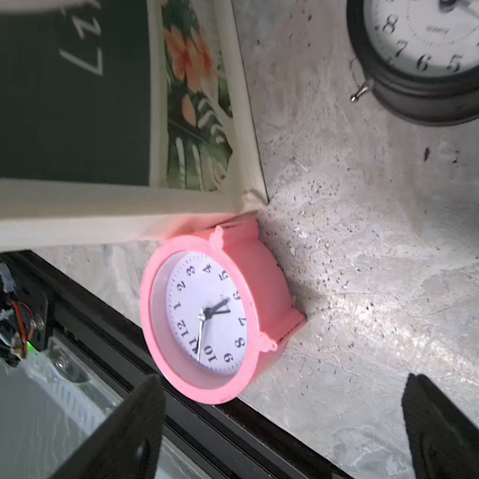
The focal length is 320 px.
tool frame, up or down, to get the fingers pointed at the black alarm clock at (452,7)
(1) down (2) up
(2)
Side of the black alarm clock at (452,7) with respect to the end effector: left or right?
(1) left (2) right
(2)
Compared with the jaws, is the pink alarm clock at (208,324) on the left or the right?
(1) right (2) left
(2)
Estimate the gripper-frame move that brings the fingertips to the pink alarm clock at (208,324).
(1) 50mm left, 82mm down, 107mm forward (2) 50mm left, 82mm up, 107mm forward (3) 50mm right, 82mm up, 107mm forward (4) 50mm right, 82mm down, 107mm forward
(1)
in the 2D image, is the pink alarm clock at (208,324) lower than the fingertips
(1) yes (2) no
(2)
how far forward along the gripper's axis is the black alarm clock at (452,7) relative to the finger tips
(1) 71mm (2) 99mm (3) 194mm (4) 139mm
(2)
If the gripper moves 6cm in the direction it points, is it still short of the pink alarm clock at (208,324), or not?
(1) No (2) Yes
(2)
